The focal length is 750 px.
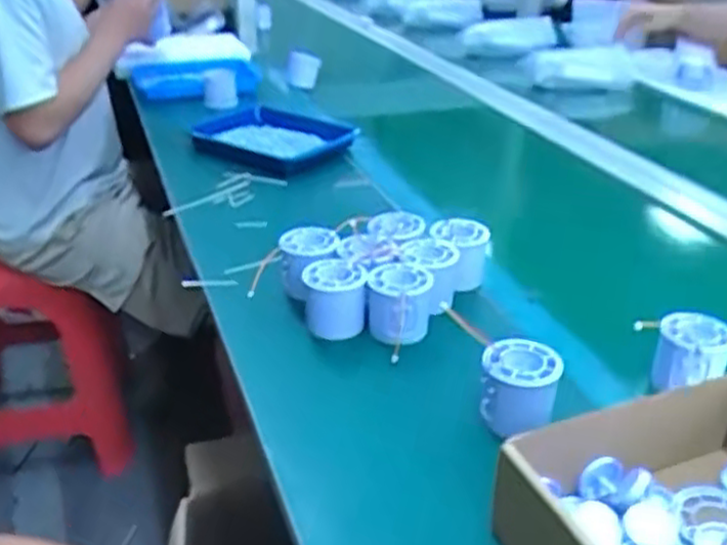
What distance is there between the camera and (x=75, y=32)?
1.173 m

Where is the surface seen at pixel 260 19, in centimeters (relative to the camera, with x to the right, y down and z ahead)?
(-23.1, -56.6, 168.5)

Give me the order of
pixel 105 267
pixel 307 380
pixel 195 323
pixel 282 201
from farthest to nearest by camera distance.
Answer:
1. pixel 195 323
2. pixel 105 267
3. pixel 282 201
4. pixel 307 380

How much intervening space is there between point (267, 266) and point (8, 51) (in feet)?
1.818

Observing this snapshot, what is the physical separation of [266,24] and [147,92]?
59.0 centimetres

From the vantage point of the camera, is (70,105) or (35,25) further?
(70,105)

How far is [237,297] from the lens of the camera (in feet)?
2.248

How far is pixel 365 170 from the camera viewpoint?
0.996m

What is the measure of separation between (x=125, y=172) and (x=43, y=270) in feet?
0.729

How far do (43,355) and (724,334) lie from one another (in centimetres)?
146.4

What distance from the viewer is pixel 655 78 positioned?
147.0cm

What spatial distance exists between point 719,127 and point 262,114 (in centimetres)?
76.4

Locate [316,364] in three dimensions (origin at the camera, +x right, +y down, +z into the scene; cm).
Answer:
(-3.9, 7.7, 63.1)

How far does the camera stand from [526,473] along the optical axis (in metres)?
0.415

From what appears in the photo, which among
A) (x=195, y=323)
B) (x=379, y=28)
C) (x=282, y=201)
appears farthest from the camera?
(x=379, y=28)

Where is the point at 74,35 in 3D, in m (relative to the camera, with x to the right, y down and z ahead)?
(-0.451, -0.370, 1.172)

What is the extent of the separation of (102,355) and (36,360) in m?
0.343

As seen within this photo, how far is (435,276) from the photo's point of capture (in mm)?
660

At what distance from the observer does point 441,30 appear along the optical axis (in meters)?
1.841

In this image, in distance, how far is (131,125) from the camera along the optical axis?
1.301m

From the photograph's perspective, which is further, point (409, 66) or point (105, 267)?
point (409, 66)

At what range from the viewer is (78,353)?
1405mm

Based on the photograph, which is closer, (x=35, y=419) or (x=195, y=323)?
(x=195, y=323)
